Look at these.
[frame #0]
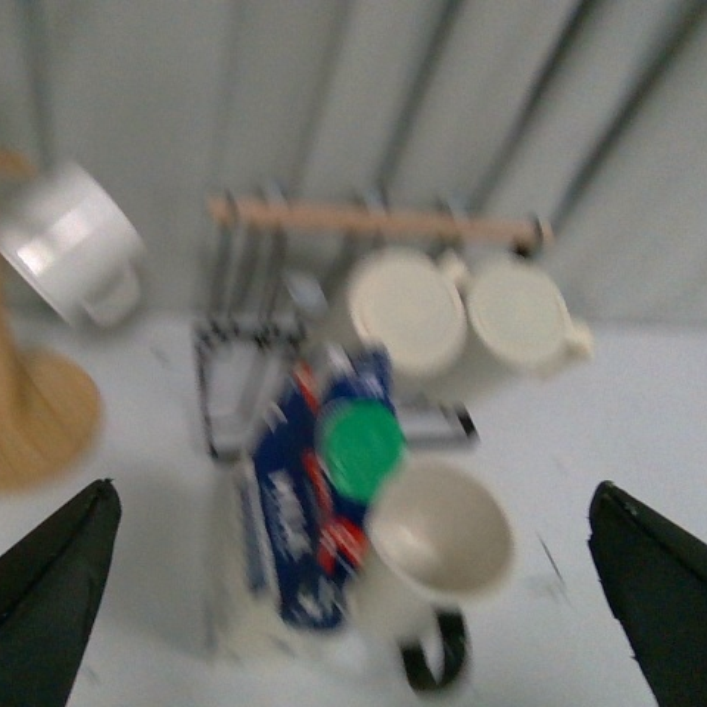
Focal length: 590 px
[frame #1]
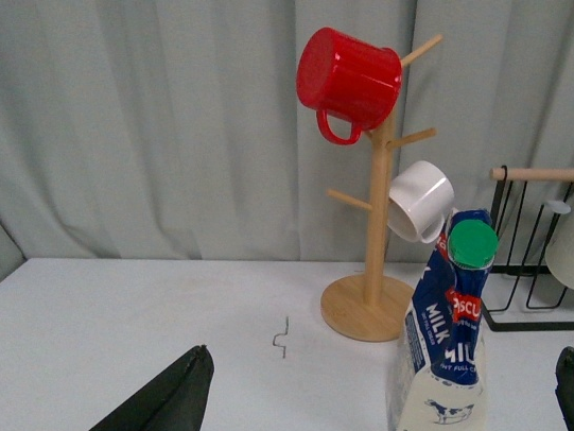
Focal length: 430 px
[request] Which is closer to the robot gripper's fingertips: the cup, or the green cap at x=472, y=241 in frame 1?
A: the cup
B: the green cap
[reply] B
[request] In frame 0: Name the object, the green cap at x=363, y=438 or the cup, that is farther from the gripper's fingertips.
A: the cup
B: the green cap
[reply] A
